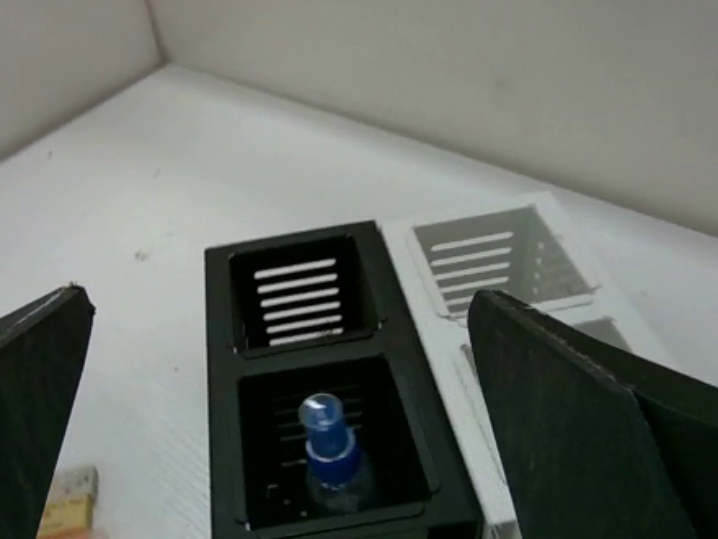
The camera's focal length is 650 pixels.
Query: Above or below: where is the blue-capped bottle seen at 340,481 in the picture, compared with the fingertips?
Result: below
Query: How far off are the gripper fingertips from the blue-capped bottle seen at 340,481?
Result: approx. 163 mm
